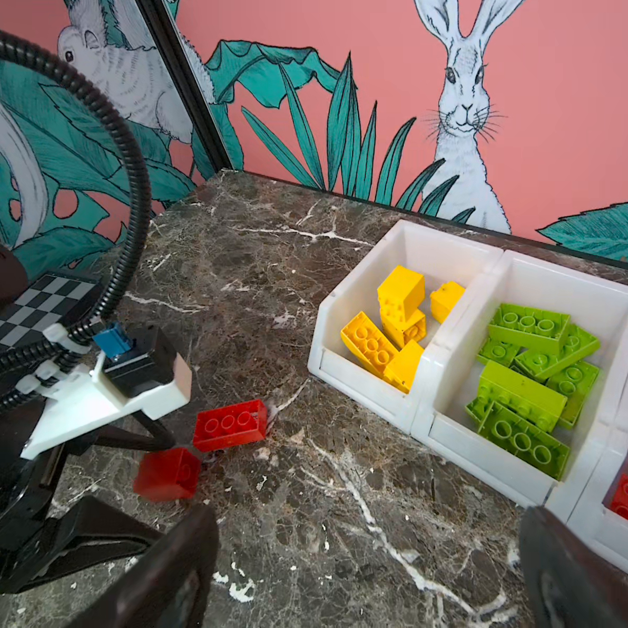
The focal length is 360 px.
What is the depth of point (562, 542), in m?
0.077
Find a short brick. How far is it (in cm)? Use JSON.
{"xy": [167, 471], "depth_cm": 30.8}
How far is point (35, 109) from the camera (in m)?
0.521
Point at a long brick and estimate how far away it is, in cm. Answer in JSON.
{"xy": [230, 425], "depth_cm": 33.5}
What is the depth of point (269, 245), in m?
0.547
